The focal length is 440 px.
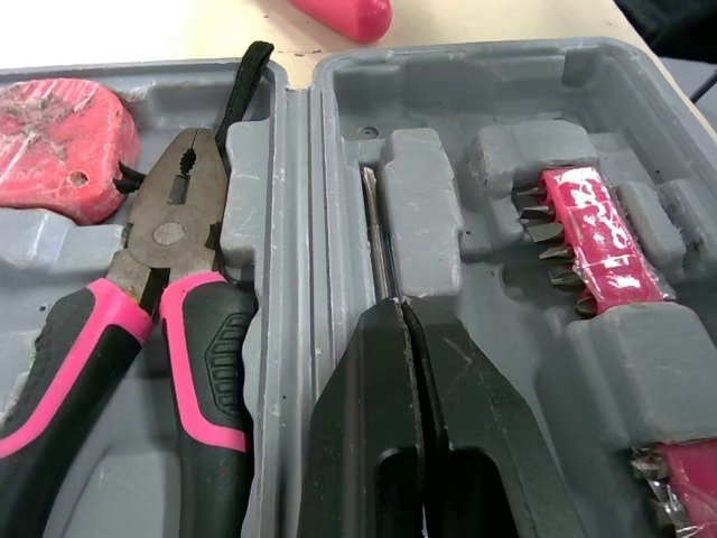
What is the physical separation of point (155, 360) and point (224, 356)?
2.2 cm

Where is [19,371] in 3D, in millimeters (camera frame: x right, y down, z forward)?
(-82, 24, 103)

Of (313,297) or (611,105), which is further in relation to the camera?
(611,105)

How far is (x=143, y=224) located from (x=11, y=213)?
41 mm

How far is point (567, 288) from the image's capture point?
112 mm

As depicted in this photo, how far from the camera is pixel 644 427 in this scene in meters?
0.09

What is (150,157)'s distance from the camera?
0.487 ft

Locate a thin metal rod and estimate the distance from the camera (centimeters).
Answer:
[374, 237], 12.1 centimeters

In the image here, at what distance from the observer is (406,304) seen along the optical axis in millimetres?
98

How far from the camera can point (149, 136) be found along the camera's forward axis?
150 mm

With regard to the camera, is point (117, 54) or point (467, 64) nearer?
point (467, 64)

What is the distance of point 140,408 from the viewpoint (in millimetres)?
100

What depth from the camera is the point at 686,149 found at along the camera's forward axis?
131mm

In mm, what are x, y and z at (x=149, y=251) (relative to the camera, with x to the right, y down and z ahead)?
(-57, -5, 117)

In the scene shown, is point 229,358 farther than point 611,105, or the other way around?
point 611,105

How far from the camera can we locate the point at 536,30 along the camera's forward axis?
19.6 cm

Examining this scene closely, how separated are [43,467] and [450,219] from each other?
0.11 meters

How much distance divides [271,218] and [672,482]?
0.11 m
